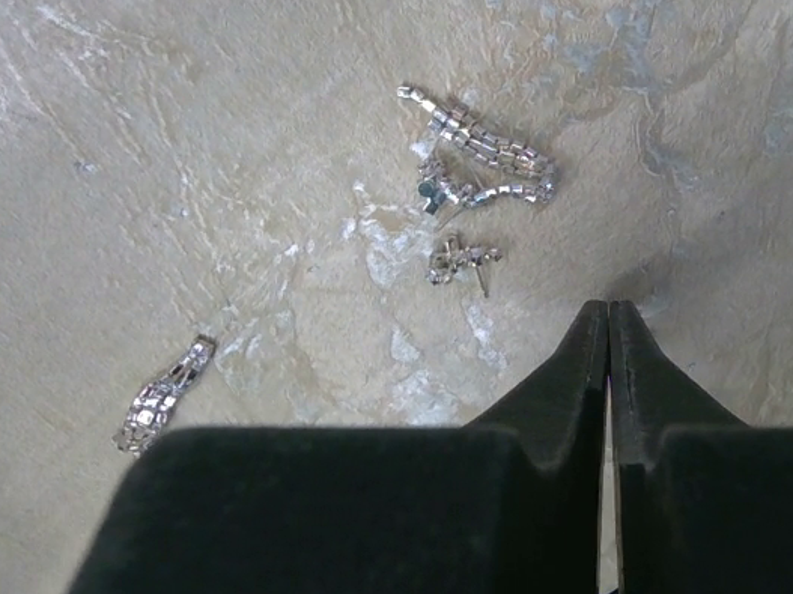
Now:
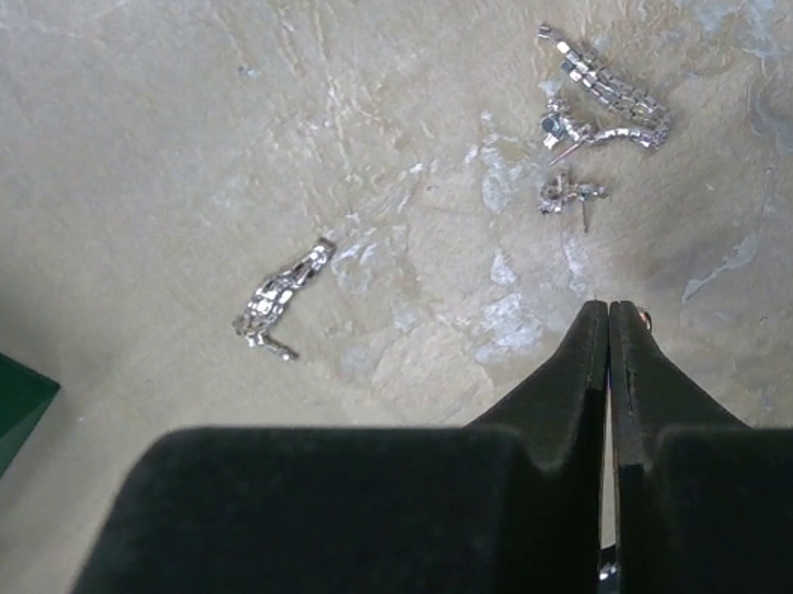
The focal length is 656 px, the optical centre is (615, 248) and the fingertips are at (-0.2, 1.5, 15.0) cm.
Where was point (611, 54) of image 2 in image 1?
[483, 108]
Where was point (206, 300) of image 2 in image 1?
[80, 416]
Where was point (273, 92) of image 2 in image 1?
[118, 185]
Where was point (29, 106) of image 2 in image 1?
out of view
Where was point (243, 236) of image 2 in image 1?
[110, 343]
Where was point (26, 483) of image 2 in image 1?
out of view
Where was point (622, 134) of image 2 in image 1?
[504, 192]
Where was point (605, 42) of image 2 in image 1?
[475, 96]
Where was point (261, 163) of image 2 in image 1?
[117, 262]
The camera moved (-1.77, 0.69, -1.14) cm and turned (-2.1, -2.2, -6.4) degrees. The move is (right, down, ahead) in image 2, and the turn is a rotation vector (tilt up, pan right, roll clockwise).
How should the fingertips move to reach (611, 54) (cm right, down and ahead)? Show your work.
Same point in image 1: (483, 108)
Lens distortion: small
Without the rotation = (483, 108) rotated by (2.1, 2.2, 6.4) degrees = (526, 71)
Parallax in x = 526 - 611 = -85 px
Pixels from centre = 526 - 615 = -89 px
Depth = (focal length * move right - pixels from centre * move ahead) / parallax = (656 * (-1.77) - (-89) * (-1.14)) / (-85) = (-1161.12 - 101.46) / (-85) = -1262.58 / (-85) = 14.9 cm
Right of the camera = (x - centre x) * depth / focal length = (611 - 615) * 14.9 / 656 = -0.1 cm
Down from the camera = (y - centre y) * depth / focal length = (54 - 248) * 14.9 / 656 = -4.4 cm
Offset = (right, down, depth) - fingertips = (-0.1, -4.4, 14.9) - (-0.2, 1.5, 15.0) = (0.1, -5.9, -0.1) cm
Would closing now pinch that exact spot? no
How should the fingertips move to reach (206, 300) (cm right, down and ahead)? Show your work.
Same point in image 1: (80, 416)
Lens distortion: small
Without the rotation = (80, 416) rotated by (2.1, 2.2, 6.4) degrees = (111, 329)
Parallax in x = 111 - 206 = -95 px
Pixels from centre = 111 - 615 = -504 px
Depth = (focal length * move right - pixels from centre * move ahead) / parallax = (656 * (-1.77) - (-504) * (-1.14)) / (-95) = (-1161.12 - 574.56) / (-95) = -1735.68 / (-95) = 18.3 cm
Right of the camera = (x - centre x) * depth / focal length = (206 - 615) * 18.3 / 656 = -11.4 cm
Down from the camera = (y - centre y) * depth / focal length = (300 - 248) * 18.3 / 656 = 1.5 cm
Offset = (right, down, depth) - fingertips = (-11.4, 1.5, 18.3) - (-0.2, 1.5, 15.0) = (-11.2, 0.0, 3.3) cm
Would closing now pinch that exact spot? no
